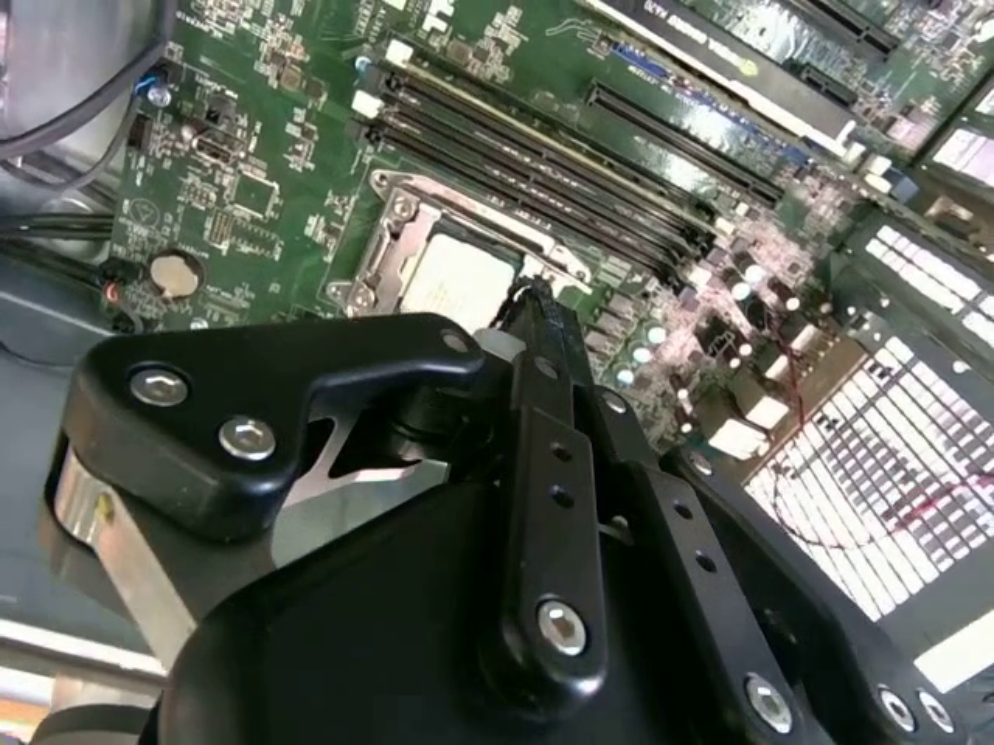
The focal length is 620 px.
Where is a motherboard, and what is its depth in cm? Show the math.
Pixel: (339, 159)
Endpoints: (117, 221), (926, 221)
Apparent size = 926 - 117 = 809 px
Actual size ≈ 31.2 cm
Distance = focal length × actual size / apparent size = 620 × 31.2 / 809 = 23.9 cm
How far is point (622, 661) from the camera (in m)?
0.07
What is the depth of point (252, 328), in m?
0.09
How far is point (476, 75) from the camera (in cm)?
22.9
